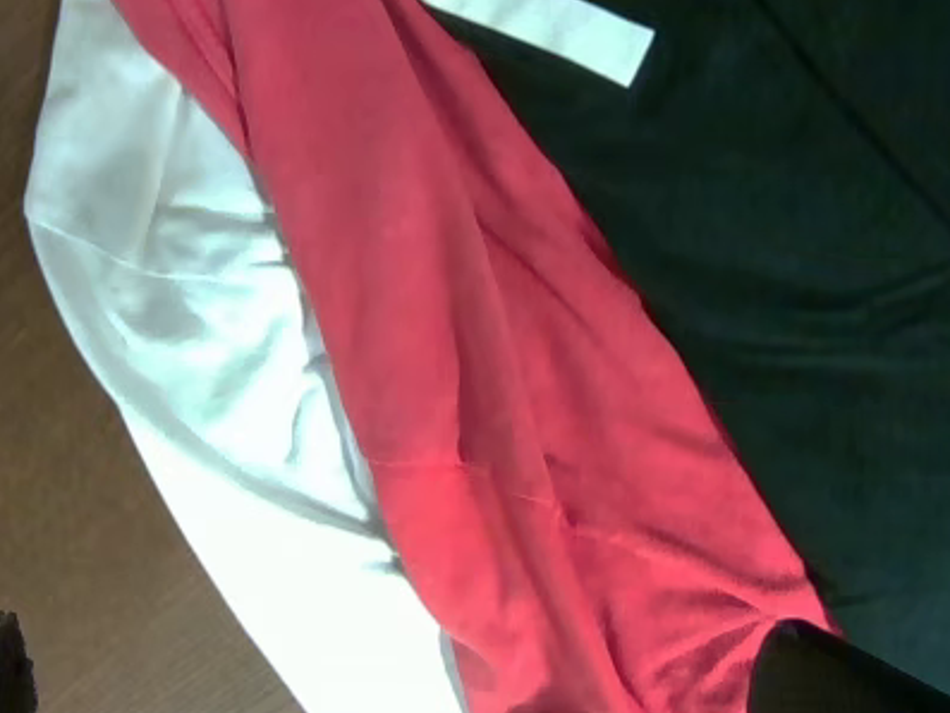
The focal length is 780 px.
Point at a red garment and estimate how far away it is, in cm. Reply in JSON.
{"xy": [601, 565], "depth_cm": 22.6}
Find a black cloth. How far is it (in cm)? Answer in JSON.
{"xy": [862, 175], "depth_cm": 19.8}
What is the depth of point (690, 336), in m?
0.214
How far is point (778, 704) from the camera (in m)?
0.089
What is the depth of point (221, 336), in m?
0.236
